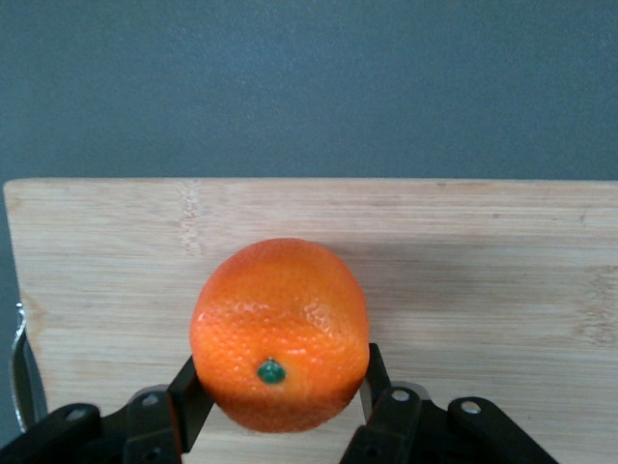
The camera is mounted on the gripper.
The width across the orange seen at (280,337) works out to 2.4 inches.
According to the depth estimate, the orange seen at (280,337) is 4.7 inches from the camera.
